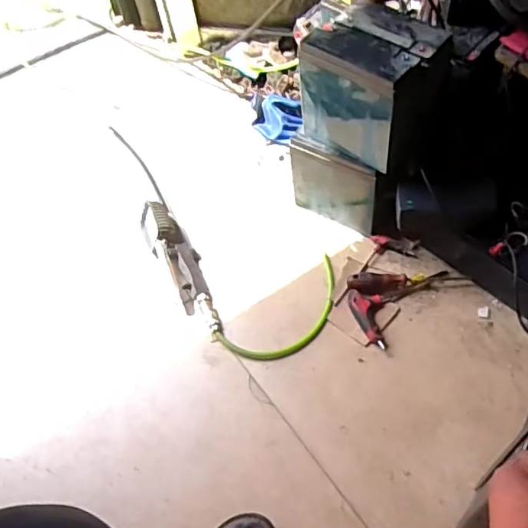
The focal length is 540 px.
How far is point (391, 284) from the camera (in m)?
0.951
